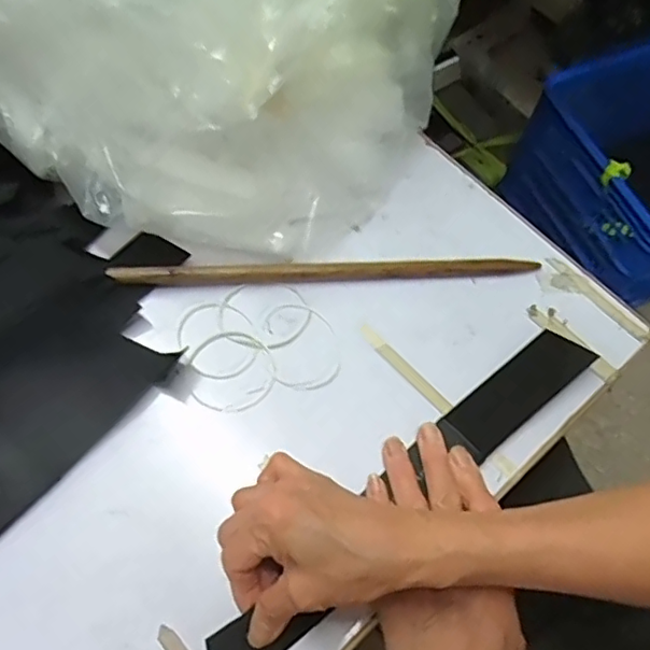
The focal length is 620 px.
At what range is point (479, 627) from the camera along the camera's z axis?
0.342 metres

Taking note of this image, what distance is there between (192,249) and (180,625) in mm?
251

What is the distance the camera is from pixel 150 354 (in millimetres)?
421

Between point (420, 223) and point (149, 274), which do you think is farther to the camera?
point (420, 223)

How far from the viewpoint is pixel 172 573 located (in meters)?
0.375

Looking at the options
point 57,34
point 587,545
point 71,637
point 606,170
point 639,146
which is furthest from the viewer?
point 639,146

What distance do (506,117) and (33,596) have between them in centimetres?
145.2

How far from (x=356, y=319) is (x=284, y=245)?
76 millimetres

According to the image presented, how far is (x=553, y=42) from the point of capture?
5.198ft

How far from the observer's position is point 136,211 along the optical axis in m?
0.447

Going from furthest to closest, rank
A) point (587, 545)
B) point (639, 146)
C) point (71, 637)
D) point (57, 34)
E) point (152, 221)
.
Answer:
point (639, 146)
point (152, 221)
point (57, 34)
point (71, 637)
point (587, 545)

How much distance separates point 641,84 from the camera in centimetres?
147.8

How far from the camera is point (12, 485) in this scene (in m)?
0.387

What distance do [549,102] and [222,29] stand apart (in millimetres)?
976

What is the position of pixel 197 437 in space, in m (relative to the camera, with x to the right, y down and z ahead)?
(-0.084, 0.074, 0.411)

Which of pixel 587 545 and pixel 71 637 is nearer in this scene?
pixel 587 545

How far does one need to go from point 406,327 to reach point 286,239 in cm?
10.9

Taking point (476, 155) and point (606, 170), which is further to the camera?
point (476, 155)

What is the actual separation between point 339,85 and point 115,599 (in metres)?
0.370

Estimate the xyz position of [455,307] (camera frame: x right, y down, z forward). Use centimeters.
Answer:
(9.6, -1.3, 45.5)

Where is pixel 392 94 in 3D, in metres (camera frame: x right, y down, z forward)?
(0.051, -0.176, 0.474)

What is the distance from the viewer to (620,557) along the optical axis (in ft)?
1.002

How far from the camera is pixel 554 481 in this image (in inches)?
20.71
